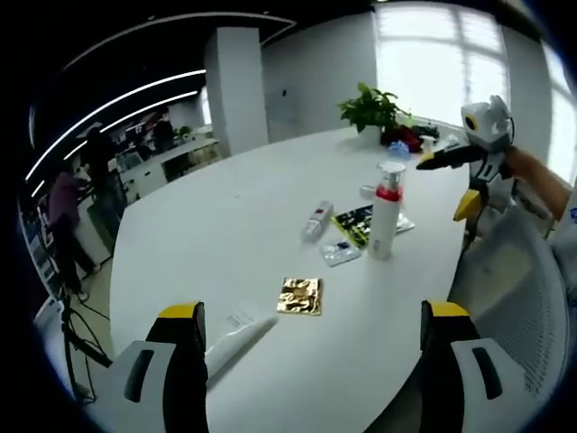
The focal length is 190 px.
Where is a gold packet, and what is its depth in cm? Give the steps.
Pixel: (300, 295)
Edges: (279, 294), (321, 297)
Apparent span = sqrt((321 - 279)^2 + (297 - 294)^2) = 42 px
Real span: about 6.4 cm
Distance = focal length * real span / apparent span = 190 * 6.4 / 42 = 29.0 cm
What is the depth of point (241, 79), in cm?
199.7
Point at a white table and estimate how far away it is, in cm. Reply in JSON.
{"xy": [225, 225], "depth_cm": 44.7}
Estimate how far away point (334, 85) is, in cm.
209.6
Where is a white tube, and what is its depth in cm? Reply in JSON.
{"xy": [236, 336], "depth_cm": 20.4}
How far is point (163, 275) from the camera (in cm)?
31.3
